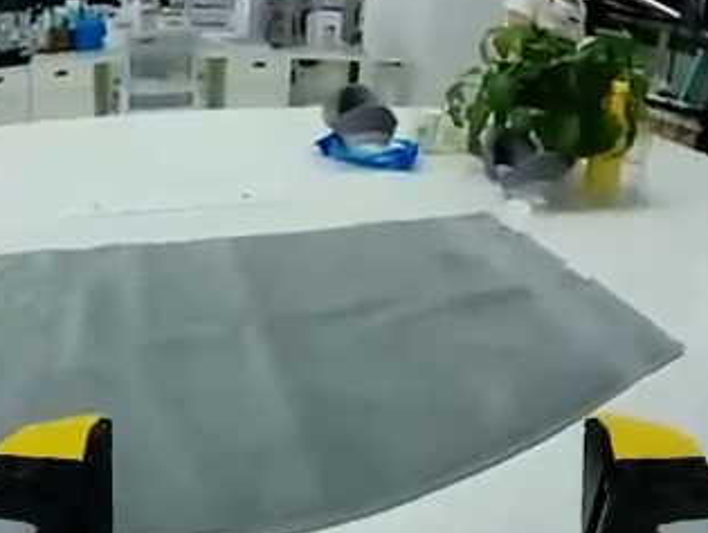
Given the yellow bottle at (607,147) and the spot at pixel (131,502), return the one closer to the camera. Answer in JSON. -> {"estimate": "spot at pixel (131,502)"}
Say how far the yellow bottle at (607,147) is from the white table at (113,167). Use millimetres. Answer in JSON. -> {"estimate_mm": 806}
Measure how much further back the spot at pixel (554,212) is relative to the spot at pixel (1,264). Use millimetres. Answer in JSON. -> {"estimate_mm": 277}
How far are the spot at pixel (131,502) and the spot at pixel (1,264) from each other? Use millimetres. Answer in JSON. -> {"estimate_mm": 328}
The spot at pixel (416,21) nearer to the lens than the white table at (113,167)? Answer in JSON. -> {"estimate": false}
